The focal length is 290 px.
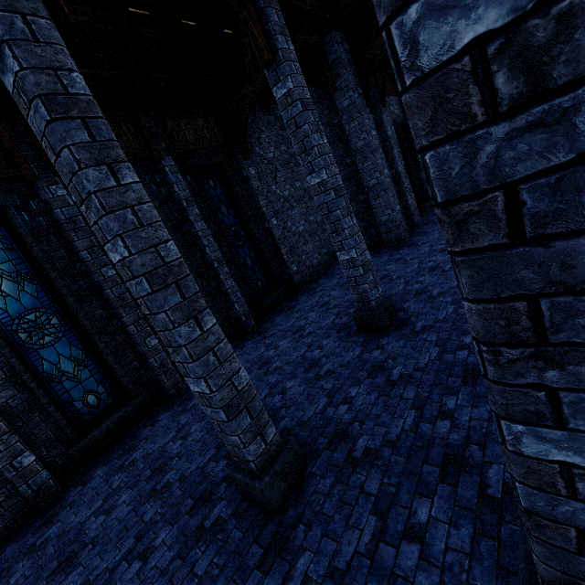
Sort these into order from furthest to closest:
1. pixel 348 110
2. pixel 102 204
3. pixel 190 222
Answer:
pixel 348 110, pixel 190 222, pixel 102 204

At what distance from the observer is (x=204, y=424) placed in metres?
5.90

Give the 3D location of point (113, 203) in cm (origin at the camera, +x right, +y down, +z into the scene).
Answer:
(-163, -81, 267)

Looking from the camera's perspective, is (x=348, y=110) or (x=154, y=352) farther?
(x=348, y=110)

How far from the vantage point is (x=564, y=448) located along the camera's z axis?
48.1 inches

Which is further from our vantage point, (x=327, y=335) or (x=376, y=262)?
(x=376, y=262)

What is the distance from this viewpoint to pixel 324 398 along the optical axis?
512 centimetres

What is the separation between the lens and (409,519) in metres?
2.88

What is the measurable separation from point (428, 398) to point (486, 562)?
194 cm

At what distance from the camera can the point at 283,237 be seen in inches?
454

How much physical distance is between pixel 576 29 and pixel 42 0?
13.0 feet

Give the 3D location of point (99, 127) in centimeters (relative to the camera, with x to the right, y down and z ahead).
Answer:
(-177, -151, 267)

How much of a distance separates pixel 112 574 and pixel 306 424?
304 centimetres

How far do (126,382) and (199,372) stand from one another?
5.01m

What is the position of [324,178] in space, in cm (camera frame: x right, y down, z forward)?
(62, -217, 557)

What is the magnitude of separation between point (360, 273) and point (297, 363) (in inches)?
96.0

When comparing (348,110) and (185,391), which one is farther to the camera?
(348,110)

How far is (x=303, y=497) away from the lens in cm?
356

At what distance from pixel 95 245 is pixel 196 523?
235 inches

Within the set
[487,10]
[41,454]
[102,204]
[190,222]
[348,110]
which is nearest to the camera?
[487,10]

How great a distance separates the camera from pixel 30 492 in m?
5.42

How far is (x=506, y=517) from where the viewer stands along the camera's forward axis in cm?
259

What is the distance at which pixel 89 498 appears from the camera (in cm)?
525
